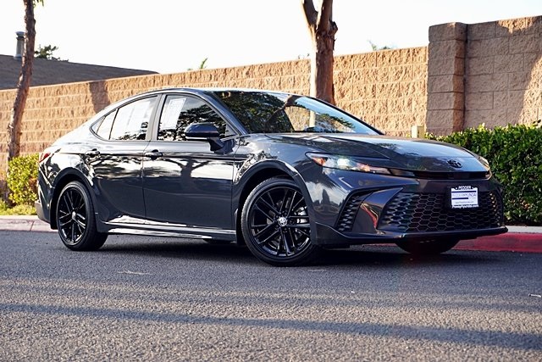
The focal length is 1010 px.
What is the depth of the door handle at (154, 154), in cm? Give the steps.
Endpoints: (145, 157), (161, 152)
Real span ~ 14.3 cm
Span in pixels = sqrt((161 - 145)**2 + (157 - 152)**2) = 17 px
Distance = focal length * real span / span in pixels = 1010 * 14.3 / 17 = 849.6 cm
